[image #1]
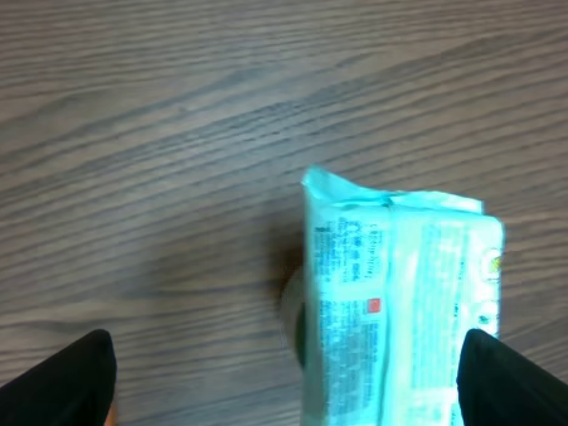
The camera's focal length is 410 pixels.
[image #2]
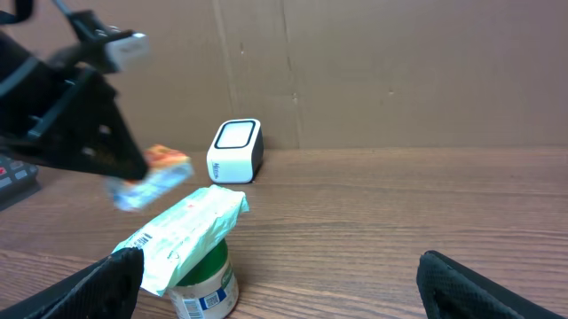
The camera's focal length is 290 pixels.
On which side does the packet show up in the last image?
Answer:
Left
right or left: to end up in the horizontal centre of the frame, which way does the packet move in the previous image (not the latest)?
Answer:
Left
